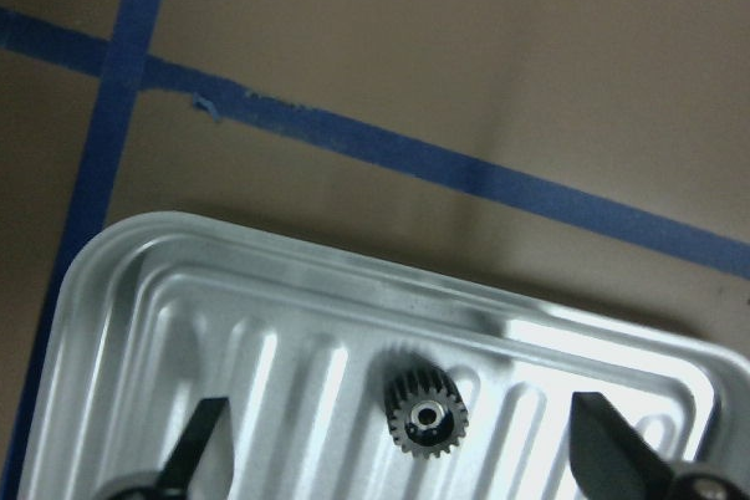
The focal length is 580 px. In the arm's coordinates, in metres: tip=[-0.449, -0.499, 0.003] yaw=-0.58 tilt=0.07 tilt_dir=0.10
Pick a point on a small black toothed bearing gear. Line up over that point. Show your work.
Small black toothed bearing gear: pixel (424, 407)
Going straight down, the gripper lands at: (397, 409)
Offset right in the picture ≈ 0.007 m
Offset up in the picture ≈ 0.002 m
Picture right, in the arm's axes = (cos(yaw), sin(yaw)) = (cos(-0.58), sin(-0.58)) = (0.836, -0.548)
Picture up, in the arm's axes = (-sin(yaw), cos(yaw)) = (0.548, 0.836)
Move = offset right × picture right + offset up × picture up = 0.007 × (0.836, -0.548) + 0.002 × (0.548, 0.836) = (0.007, -0.002) m
New position = tip + move = (-0.449, -0.499) + (0.007, -0.002) = (-0.442, -0.501) m
Length of the move = √(0.007² + (-0.002)²) = 0.007 m
Lined up already (within 0.02 m)? 0.007 < 0.02, so yes
